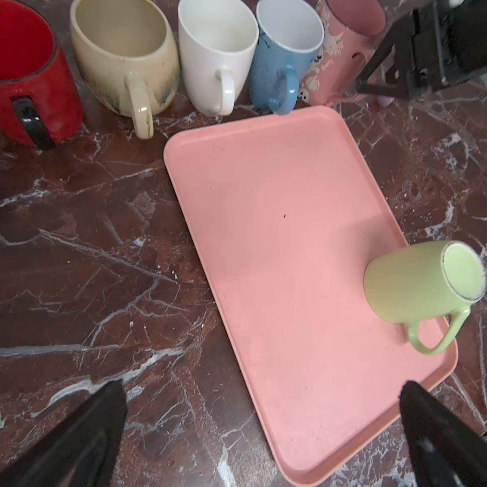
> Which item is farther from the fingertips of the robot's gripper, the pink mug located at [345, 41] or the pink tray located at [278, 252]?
the pink mug
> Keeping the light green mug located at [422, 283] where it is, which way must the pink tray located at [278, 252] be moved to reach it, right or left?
right
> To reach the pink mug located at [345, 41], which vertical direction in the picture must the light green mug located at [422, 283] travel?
up
